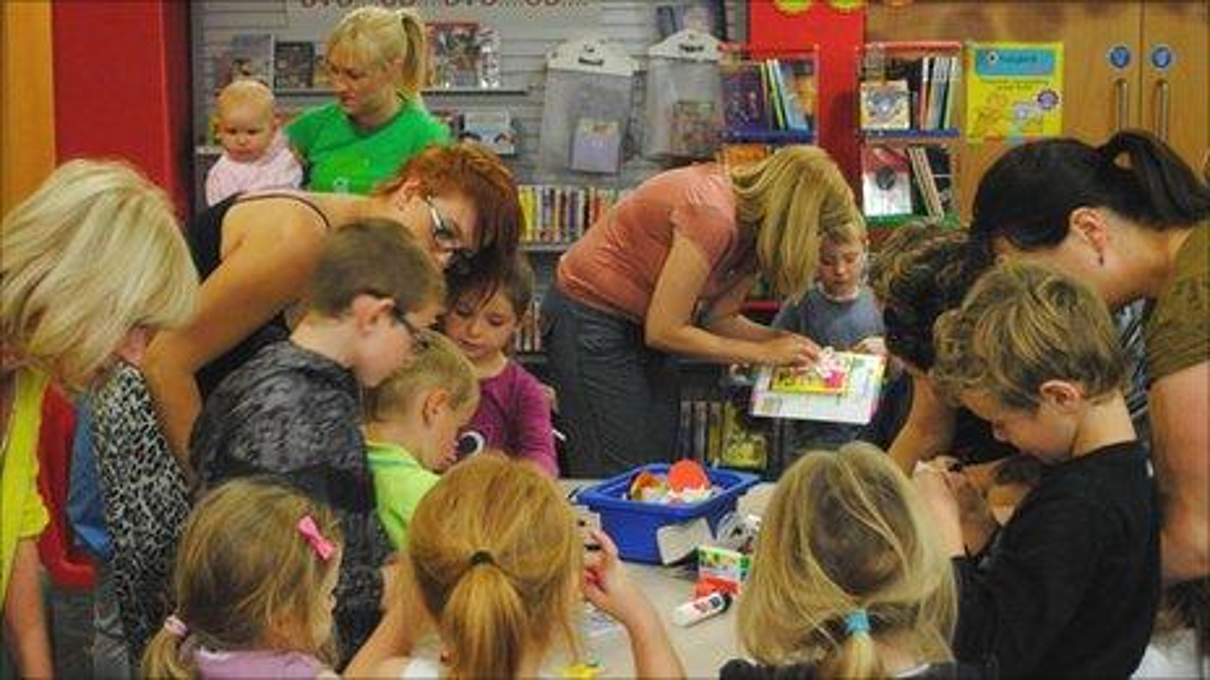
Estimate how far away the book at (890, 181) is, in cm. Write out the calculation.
Edges: (887, 145), (887, 217)
True size ≈ 28.1 cm
Apparent size = 217 − 145 = 72 px
Focal length ≈ 1630 px
Depth = focal length × true size ÷ apparent size = 1630 × 28.1 ÷ 72 = 636.2 cm
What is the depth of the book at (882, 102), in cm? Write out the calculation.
Edges: (859, 107), (910, 107)
True size ≈ 19.9 cm
Apparent size = 910 − 859 = 51 px
Depth = focal length × true size ÷ apparent size = 1630 × 19.9 ÷ 51 = 636.0 cm
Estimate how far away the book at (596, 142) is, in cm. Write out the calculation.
Edges: (595, 118), (595, 173)
True size ≈ 23.2 cm
Apparent size = 173 − 118 = 55 px
Depth = focal length × true size ÷ apparent size = 1630 × 23.2 ÷ 55 = 687.6 cm
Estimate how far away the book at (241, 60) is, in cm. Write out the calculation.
Edges: (214, 59), (274, 59)
True size ≈ 25.6 cm
Apparent size = 274 − 214 = 60 px
Depth = focal length × true size ÷ apparent size = 1630 × 25.6 ÷ 60 = 695.5 cm
